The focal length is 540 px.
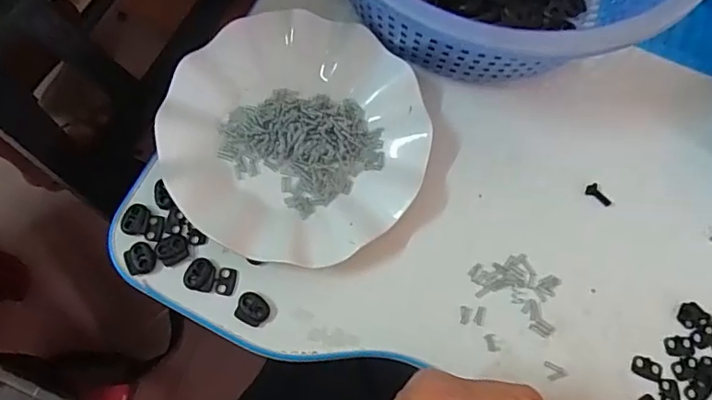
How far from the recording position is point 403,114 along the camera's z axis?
0.387 m

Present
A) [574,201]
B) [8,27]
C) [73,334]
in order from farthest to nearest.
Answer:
[73,334] → [574,201] → [8,27]

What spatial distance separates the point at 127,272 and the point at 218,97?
137 millimetres

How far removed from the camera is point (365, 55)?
40.0cm

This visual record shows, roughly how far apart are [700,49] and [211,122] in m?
0.397

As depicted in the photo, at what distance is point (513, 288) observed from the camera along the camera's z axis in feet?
1.211

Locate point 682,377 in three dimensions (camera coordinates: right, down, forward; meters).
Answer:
(0.204, 0.111, 0.364)

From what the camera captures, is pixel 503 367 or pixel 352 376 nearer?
pixel 503 367

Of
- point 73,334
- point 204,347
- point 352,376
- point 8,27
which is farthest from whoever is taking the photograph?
point 73,334

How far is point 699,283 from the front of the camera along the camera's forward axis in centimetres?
38.4

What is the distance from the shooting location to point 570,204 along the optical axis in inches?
15.46

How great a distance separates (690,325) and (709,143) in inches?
5.29

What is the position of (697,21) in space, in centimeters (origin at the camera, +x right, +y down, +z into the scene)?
(28.1, -14.8, 46.8)

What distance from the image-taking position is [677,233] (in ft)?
1.286

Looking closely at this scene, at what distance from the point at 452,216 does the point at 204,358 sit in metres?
0.737

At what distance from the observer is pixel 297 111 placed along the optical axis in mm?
378

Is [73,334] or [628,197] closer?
[628,197]

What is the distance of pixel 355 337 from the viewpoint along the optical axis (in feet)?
1.149

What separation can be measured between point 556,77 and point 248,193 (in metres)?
0.247

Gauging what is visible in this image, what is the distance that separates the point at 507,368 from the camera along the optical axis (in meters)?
0.356

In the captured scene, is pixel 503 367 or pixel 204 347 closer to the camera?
pixel 503 367

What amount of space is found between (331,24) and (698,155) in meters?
0.282

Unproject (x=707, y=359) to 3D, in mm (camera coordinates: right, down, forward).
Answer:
(222, 100, 368)
